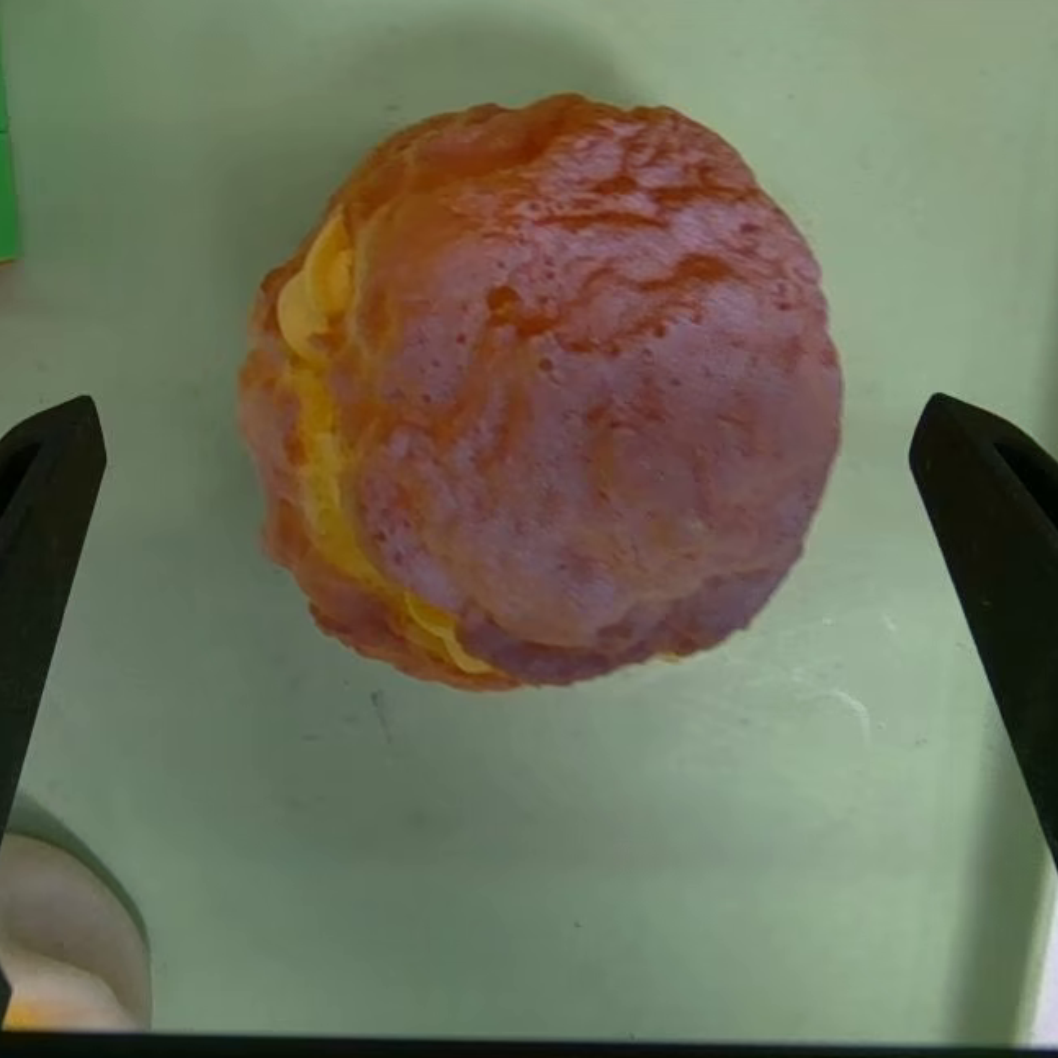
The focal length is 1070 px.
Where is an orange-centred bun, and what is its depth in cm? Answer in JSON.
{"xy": [538, 385], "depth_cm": 10.4}
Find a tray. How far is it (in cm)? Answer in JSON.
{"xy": [705, 847], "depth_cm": 18.1}
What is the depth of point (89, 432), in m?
0.113
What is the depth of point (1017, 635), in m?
0.096
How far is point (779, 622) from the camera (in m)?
0.170
